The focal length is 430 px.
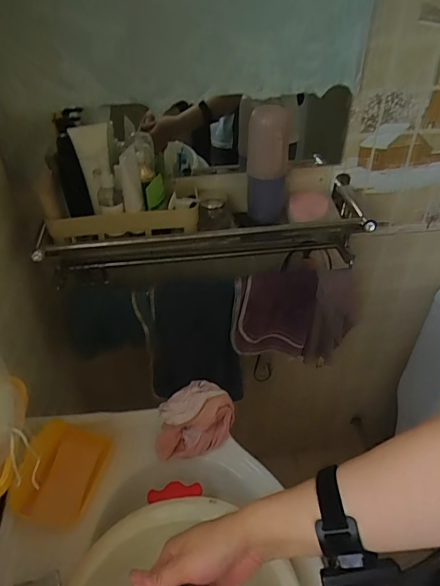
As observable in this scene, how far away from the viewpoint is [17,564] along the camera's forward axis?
0.54 metres

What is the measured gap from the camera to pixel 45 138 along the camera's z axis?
29.09 inches

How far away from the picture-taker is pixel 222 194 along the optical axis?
82.2 centimetres

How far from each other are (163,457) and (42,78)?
607mm

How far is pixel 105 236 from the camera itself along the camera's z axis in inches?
28.67

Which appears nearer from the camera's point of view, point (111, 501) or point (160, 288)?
point (111, 501)

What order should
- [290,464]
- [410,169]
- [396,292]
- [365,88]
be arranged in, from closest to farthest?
[365,88]
[410,169]
[396,292]
[290,464]

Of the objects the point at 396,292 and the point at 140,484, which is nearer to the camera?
the point at 140,484

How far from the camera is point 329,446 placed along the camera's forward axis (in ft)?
4.52

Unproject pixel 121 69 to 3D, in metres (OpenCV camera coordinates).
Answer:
(-0.151, -0.341, 0.662)

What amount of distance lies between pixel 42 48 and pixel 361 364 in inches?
39.39

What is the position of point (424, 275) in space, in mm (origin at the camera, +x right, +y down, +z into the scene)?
(471, -40, 1002)

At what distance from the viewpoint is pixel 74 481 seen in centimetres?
60.7

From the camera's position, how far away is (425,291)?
3.393 ft

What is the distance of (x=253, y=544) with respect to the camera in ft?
1.31

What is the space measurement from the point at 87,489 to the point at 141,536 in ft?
0.34

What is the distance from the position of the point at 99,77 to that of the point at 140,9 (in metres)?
0.12

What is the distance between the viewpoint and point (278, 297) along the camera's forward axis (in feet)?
2.69

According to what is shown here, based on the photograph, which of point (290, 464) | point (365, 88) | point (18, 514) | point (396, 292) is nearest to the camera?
point (18, 514)

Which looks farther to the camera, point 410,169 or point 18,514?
point 410,169

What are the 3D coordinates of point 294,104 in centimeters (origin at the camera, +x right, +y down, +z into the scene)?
(12.8, -32.6, 74.9)

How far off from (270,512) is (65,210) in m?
0.55

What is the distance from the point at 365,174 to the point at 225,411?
1.694 ft
